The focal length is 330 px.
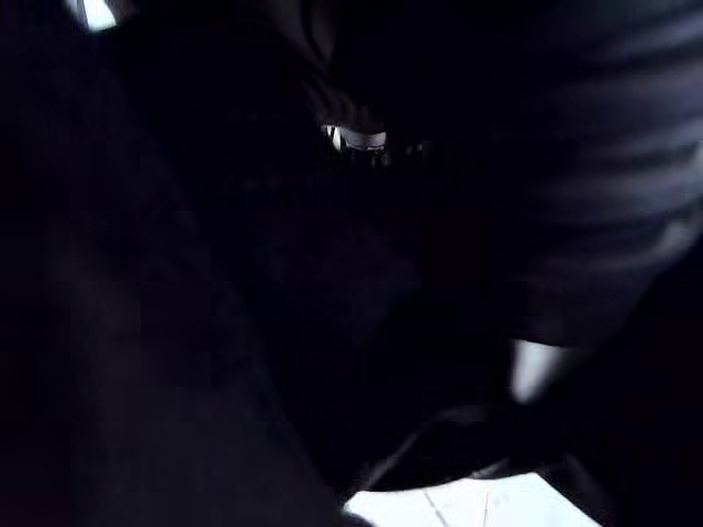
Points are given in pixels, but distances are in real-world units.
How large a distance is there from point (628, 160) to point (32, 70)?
0.16 metres

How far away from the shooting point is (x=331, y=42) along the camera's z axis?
0.10m

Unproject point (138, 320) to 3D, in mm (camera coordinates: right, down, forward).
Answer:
(-53, 11, 80)

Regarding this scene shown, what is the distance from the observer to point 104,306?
0.07m

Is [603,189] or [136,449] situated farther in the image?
[603,189]

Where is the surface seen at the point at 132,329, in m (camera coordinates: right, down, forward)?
(-0.053, 0.013, 0.077)

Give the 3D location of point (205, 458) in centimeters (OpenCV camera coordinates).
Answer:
(-3.3, 3.9, 7.2)

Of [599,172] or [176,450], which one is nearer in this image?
[176,450]

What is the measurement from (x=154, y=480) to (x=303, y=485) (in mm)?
34

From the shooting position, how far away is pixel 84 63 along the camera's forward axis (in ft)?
0.32

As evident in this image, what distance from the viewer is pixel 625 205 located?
0.10 m

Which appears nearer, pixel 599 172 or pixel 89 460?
pixel 89 460

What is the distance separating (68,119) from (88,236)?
0.110 ft

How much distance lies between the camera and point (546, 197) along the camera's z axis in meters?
0.09

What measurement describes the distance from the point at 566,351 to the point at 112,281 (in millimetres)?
126

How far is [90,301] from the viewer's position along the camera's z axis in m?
0.07

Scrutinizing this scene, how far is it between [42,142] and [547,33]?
0.12m

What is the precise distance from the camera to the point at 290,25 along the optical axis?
0.14m

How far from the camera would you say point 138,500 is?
0.196 feet

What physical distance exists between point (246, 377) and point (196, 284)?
29 millimetres

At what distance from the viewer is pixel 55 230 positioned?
2.86 inches
